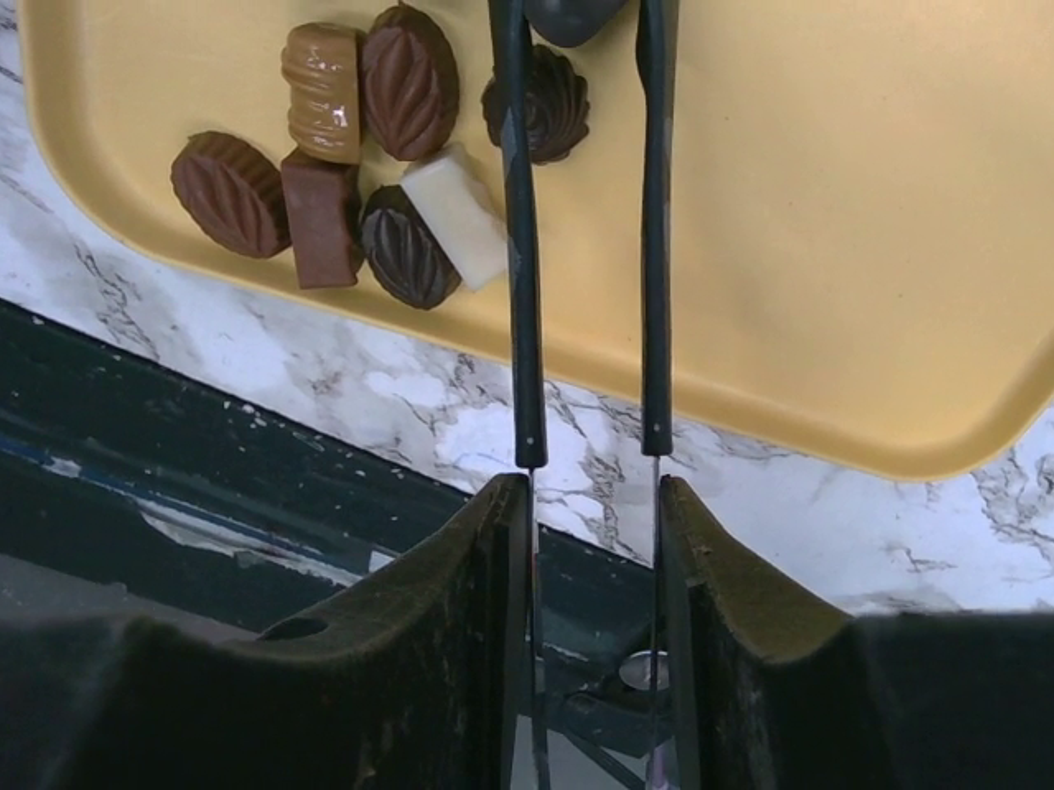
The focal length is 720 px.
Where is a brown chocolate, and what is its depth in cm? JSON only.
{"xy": [321, 45], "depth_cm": 16.8}
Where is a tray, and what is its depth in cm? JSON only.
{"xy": [957, 160], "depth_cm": 20.0}
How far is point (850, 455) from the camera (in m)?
0.256
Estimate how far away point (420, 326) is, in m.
0.219
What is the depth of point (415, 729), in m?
0.062
